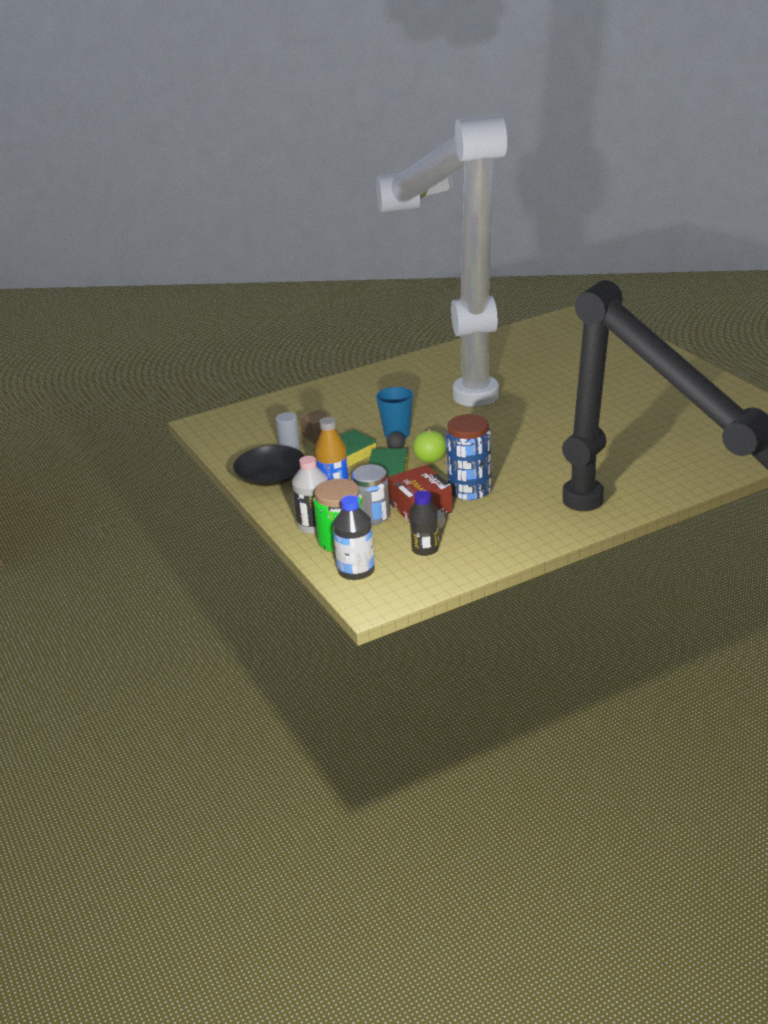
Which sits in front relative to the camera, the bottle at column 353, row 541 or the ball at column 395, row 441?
the bottle
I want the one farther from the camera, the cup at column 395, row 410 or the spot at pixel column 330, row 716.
It would be the spot at pixel column 330, row 716.
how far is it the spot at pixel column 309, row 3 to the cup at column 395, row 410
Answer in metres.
Close to 3.24 metres.
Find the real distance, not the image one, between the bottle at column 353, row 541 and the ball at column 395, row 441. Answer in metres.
0.47 metres
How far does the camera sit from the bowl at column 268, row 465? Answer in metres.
The bowl at column 268, row 465 sits about 2.58 metres away.
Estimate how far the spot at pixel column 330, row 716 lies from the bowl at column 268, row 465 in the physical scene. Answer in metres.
roughly 0.89 metres
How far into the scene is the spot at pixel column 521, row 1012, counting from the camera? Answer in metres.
Its depth is about 2.42 metres.
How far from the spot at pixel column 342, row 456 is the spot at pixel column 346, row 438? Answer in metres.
0.26 metres
